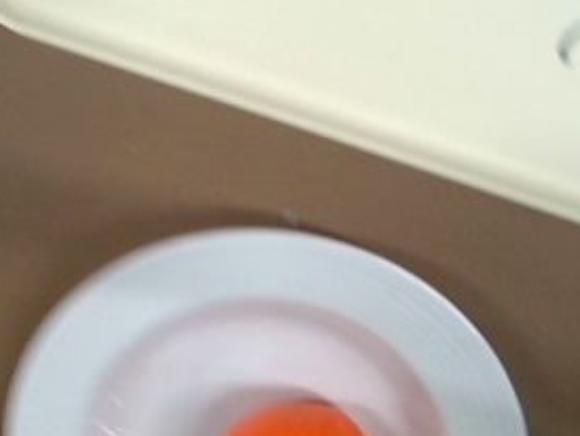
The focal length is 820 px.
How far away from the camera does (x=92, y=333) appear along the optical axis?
338 millimetres

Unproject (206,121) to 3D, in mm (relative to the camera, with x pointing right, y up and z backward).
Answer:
(-35, 39, -336)

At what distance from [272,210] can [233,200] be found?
0.66 inches

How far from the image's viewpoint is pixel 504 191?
33.8 cm

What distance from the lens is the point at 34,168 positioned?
0.34 meters

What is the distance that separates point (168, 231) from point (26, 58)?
3.66 inches

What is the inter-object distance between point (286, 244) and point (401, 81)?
0.08 metres

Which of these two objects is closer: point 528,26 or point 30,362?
point 528,26

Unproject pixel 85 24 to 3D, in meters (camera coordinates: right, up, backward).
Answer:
(-0.081, 0.077, -0.323)

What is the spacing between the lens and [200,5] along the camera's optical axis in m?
0.32

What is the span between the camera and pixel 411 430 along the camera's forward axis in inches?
14.17

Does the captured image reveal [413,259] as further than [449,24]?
Yes

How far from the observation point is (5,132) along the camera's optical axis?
0.34m

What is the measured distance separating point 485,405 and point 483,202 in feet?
0.27

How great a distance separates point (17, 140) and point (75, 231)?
4.6cm

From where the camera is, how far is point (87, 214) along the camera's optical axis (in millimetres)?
350

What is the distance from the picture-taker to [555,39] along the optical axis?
1.045 feet

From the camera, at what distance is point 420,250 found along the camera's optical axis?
1.151 ft

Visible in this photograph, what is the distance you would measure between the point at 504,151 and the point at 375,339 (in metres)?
0.09

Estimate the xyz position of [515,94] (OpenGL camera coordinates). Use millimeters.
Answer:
(86, 47, -325)

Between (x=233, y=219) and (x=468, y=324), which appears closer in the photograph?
(x=468, y=324)
